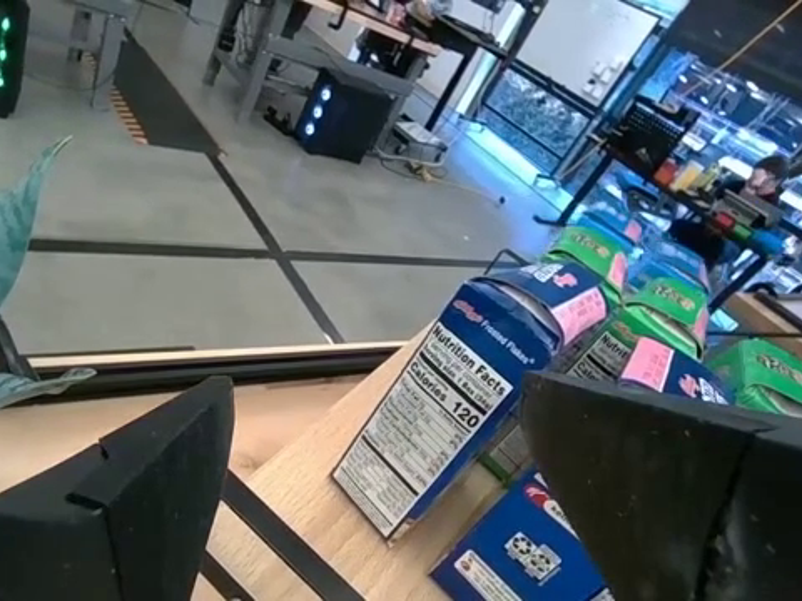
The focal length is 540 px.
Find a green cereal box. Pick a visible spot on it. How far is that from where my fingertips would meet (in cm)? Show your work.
Where the fingertips would meet: pixel (376, 398), depth ≈ 11.0 cm
Green cereal box: pixel (582, 244), depth ≈ 26.9 cm
Ahead = object depth − fingertip depth = 26.9 − 11.0 = 15.9 cm
Right of the fingertips ≈ 11.8 cm
Down from the fingertips ≈ -4.9 cm
Distance = √(ahead² + right² + down²) = √(15.9² + 11.8² + (-4.9)²) = 20.4 cm
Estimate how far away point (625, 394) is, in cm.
8.1
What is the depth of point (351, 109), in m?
2.43
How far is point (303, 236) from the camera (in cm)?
204.6
